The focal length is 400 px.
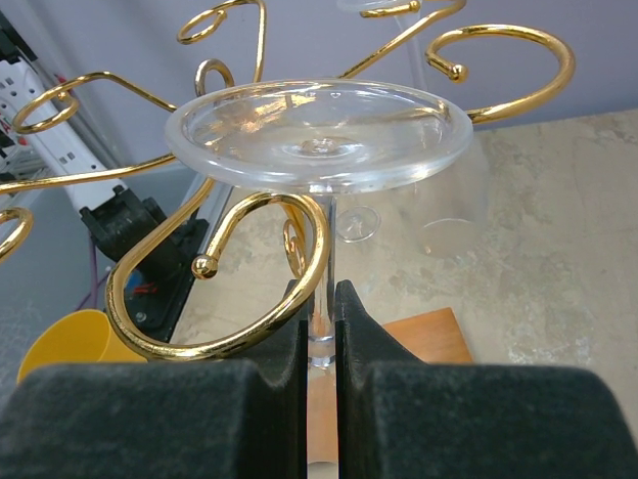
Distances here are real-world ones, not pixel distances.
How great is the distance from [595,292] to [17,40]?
69.9cm

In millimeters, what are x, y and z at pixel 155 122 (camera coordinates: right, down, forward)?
(-313, -225, 776)

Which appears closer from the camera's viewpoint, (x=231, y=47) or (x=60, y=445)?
(x=60, y=445)

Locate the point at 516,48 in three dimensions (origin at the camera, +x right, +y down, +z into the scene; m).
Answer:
(0.281, -0.271, 0.562)

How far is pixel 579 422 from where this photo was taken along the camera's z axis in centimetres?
3.1

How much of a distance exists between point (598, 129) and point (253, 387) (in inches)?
26.55

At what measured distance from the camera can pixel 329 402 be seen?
1.268 ft

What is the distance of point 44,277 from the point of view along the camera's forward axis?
2.287ft

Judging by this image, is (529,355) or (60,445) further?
(529,355)

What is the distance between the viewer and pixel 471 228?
50.4 cm

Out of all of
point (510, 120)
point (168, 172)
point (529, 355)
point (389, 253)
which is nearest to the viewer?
point (529, 355)

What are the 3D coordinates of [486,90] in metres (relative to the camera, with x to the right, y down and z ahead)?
(0.258, -0.230, 0.613)

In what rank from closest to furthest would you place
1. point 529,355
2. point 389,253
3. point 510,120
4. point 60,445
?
point 60,445
point 529,355
point 389,253
point 510,120

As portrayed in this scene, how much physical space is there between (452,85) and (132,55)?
52.6 centimetres

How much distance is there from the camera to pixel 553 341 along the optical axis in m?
0.384

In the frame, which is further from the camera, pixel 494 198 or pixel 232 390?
pixel 494 198

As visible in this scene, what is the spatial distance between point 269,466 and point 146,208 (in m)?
0.519

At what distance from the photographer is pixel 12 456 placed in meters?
0.031

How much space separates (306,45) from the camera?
60.7cm

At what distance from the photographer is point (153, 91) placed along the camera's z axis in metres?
0.719

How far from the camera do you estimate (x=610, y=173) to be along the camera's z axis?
1.628 ft

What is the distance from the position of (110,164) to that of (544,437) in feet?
3.011

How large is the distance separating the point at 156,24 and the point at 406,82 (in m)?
0.398
